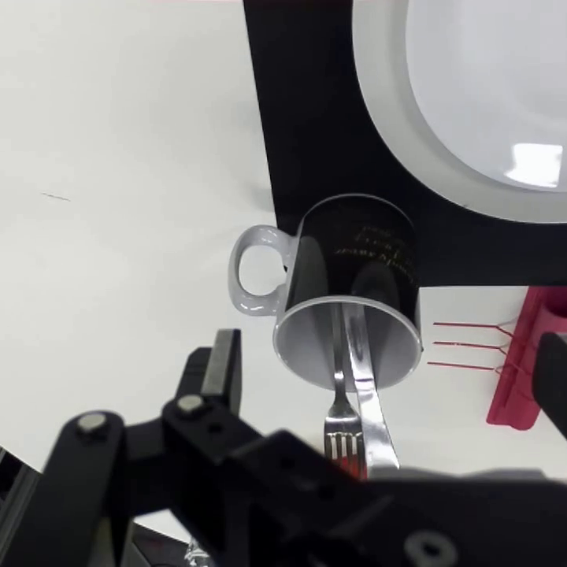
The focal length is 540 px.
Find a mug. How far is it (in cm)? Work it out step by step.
Position in the image: (349, 253)
Endpoints: (230, 299), (418, 288)
Span in pixels = √((418 − 230)² + (299 − 288)²) = 188 px
Real span ≈ 11.4 cm
Depth = focal length × real span ÷ span in pixels = 540 × 11.4 ÷ 188 = 32.7 cm
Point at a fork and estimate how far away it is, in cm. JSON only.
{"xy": [342, 424], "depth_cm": 34.0}
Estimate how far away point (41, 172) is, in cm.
38.4
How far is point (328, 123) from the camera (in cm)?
32.9
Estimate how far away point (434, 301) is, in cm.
42.9
